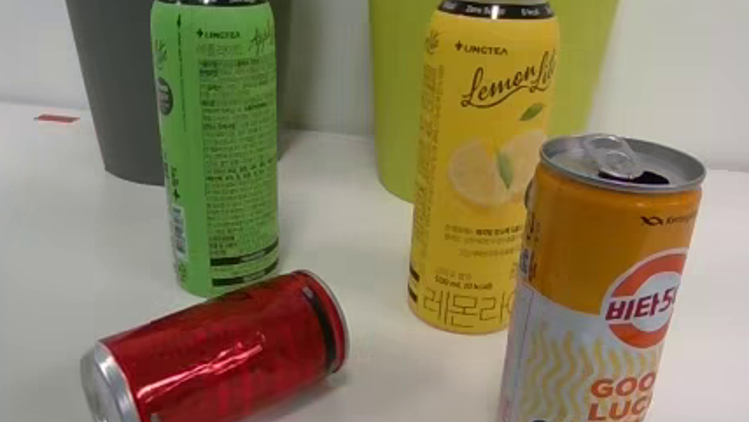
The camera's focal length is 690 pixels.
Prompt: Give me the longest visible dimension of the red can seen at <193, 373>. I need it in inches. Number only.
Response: 4.3

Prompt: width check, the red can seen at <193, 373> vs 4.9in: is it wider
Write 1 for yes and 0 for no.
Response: 0

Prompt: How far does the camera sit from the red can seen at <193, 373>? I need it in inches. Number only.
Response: 10.4

